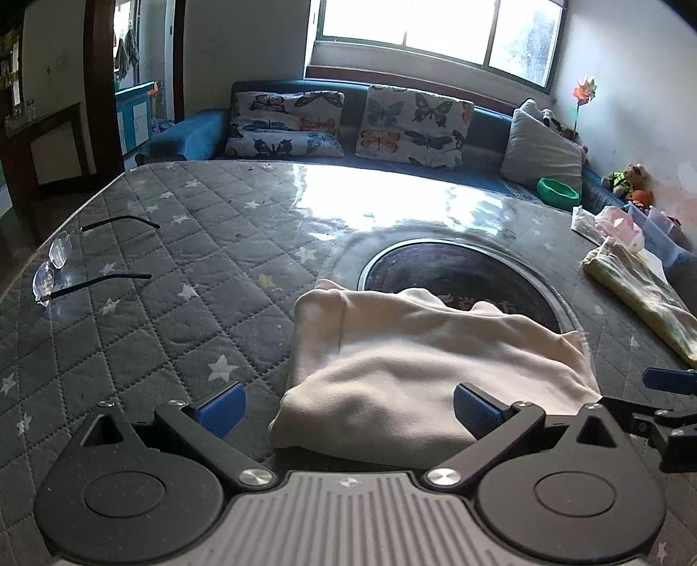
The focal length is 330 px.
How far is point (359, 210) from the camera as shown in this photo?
440mm

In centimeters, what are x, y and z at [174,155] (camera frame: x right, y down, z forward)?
(-71.4, -61.3, 107.1)

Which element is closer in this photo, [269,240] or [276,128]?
[269,240]

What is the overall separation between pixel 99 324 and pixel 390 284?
299 millimetres

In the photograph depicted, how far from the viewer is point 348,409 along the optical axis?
0.599 ft

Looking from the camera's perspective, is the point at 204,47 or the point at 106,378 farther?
the point at 204,47

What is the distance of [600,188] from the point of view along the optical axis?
4.909 feet

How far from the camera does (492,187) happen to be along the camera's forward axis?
1536mm

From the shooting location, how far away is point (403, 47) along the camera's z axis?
194.3 centimetres

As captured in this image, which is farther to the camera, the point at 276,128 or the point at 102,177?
the point at 102,177

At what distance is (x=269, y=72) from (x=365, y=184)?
1.650 m

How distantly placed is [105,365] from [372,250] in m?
0.306

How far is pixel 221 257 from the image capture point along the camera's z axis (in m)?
0.330

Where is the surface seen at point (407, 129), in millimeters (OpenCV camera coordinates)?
(317, -978, 1581)

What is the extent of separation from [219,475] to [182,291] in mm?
268

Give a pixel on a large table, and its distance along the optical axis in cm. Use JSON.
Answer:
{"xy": [174, 243], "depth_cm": 34.0}

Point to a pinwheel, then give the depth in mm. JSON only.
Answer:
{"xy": [584, 93], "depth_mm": 1433}

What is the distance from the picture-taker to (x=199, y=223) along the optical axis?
1.242ft

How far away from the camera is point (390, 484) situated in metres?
0.059
